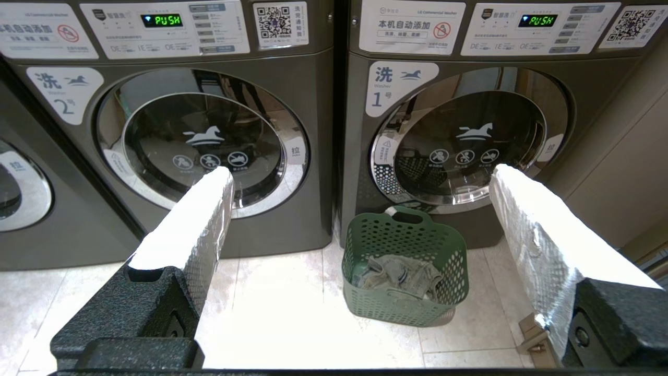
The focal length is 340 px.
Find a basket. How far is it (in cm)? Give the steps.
Location: (404, 234)
Endpoints: (397, 324), (416, 210)
Size in the image = √((416 - 397)² + (324 - 210)²) = 116 px
Physical size ≈ 40.3 cm
Depth = focal length · physical size / size in the image = 340 · 40.3 / 116 = 118.1 cm
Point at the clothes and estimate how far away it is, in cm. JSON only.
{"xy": [398, 274], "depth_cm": 123.1}
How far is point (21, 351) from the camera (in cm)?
114.8
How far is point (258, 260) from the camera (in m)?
1.369
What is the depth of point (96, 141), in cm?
85.8
